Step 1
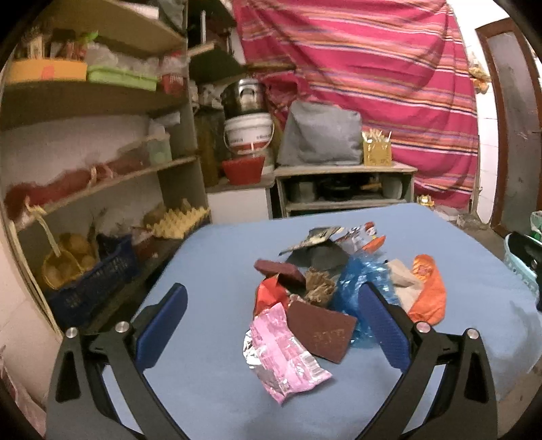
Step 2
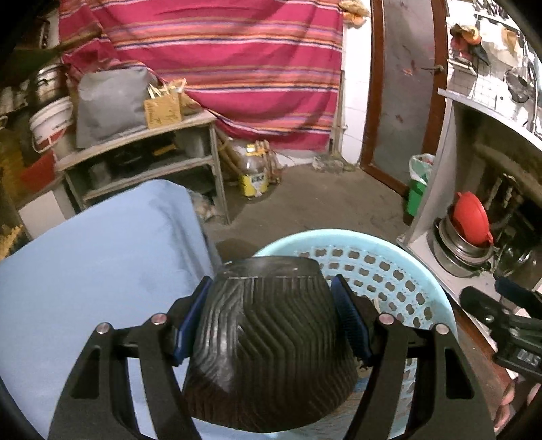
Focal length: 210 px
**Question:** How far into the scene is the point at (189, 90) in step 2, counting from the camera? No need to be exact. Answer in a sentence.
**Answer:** The distance from the camera to the point at (189, 90) in step 2 is 92 cm.

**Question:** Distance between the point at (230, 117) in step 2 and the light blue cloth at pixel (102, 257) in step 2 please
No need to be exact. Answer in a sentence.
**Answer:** The point at (230, 117) in step 2 and the light blue cloth at pixel (102, 257) in step 2 are 113 cm apart.

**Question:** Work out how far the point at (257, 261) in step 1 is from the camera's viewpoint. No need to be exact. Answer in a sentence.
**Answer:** The distance from the camera to the point at (257, 261) in step 1 is 28 cm.

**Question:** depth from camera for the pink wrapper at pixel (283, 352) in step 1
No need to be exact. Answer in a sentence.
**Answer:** The photo places the pink wrapper at pixel (283, 352) in step 1 at a depth of 18 cm.

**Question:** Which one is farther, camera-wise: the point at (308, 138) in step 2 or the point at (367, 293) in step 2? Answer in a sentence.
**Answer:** Between the point at (308, 138) in step 2 and the point at (367, 293) in step 2, the more distant from the lens is the point at (308, 138) in step 2.

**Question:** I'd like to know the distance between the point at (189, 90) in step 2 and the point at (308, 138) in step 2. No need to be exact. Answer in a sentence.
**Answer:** The direct distance between the point at (189, 90) in step 2 and the point at (308, 138) in step 2 works out to 90 cm.

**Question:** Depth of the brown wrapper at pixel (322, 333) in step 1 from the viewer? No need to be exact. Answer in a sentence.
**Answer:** Judging by eye, the brown wrapper at pixel (322, 333) in step 1 is 20 cm from the camera.

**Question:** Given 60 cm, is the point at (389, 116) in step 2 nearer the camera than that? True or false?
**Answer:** false

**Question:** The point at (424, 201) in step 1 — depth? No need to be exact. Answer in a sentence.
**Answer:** Judging by eye, the point at (424, 201) in step 1 is 111 cm from the camera.

